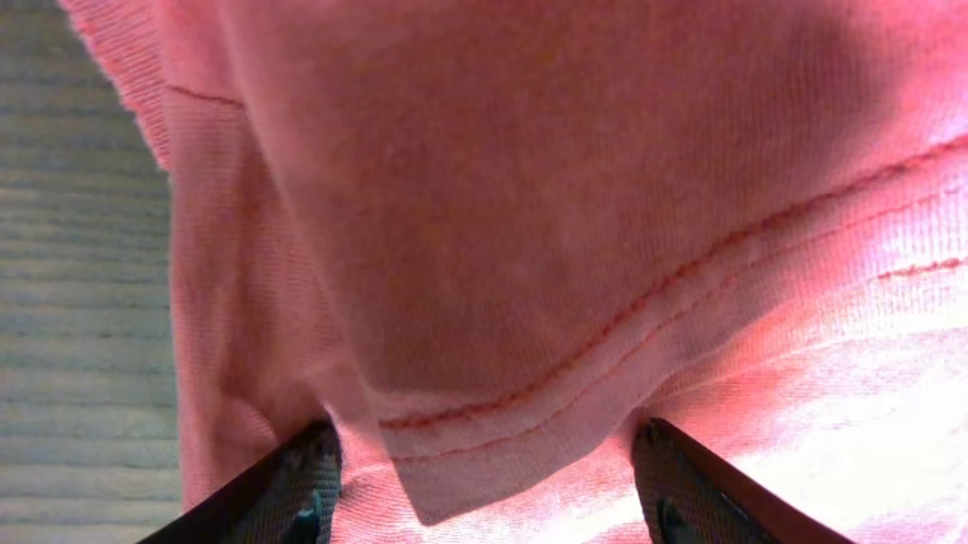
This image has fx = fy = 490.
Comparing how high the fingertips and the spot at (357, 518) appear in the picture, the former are higher.
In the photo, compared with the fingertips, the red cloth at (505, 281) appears higher.
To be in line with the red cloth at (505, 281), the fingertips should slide 4 millimeters to the right.
